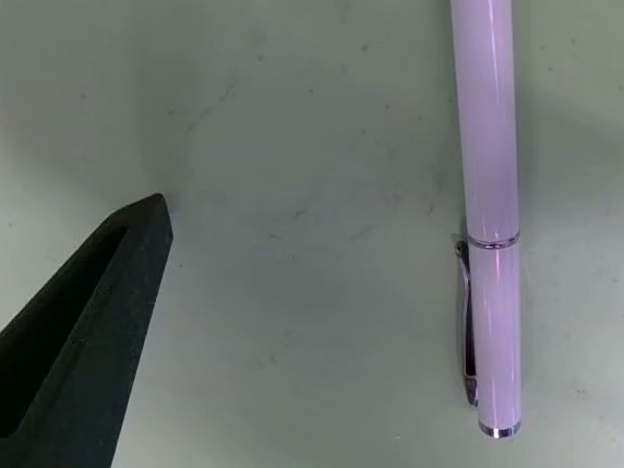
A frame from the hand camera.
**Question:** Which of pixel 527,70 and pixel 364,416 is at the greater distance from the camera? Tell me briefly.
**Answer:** Probably pixel 364,416.

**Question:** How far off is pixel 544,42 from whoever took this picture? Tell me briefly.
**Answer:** 4.5 in, roughly.

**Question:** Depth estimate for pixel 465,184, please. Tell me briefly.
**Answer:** Looks like 4.9 in.

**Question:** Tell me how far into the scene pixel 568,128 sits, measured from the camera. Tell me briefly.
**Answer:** Depth: 4.8 in.

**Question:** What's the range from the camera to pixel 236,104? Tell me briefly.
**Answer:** Close to 4.8 in.

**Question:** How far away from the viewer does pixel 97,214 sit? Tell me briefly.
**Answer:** It's roughly 5.2 in from the lens.

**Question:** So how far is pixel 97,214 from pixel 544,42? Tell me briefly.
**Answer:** About 3.3 in apart.

